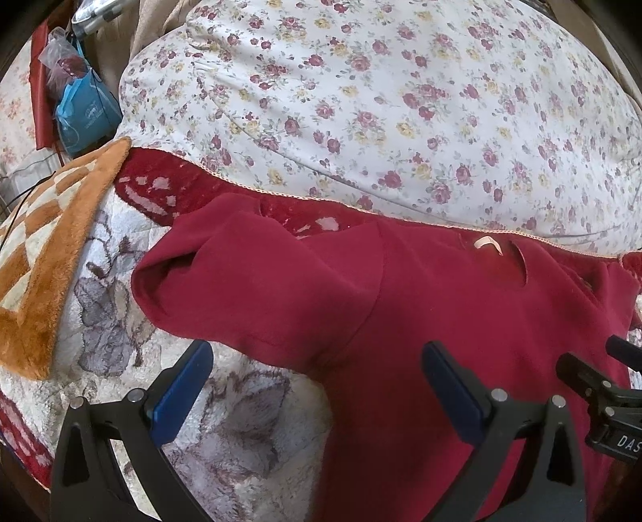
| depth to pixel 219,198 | 29.2 centimeters |
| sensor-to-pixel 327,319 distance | 16.5 centimeters |
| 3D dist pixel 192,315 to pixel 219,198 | 16.8 centimeters |
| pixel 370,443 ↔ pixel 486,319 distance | 14.5 centimeters |
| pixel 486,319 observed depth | 17.6 centimeters |
